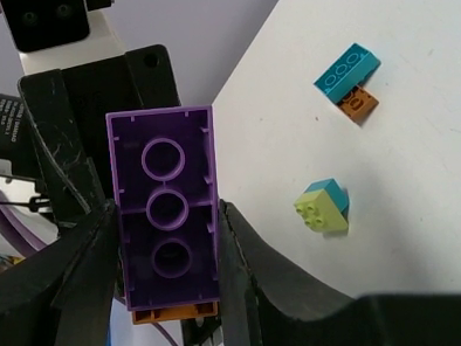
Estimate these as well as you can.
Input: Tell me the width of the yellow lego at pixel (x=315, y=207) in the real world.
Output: Around 0.035 meters across.
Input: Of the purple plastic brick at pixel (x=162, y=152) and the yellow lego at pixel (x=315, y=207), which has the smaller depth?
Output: The purple plastic brick sits closer.
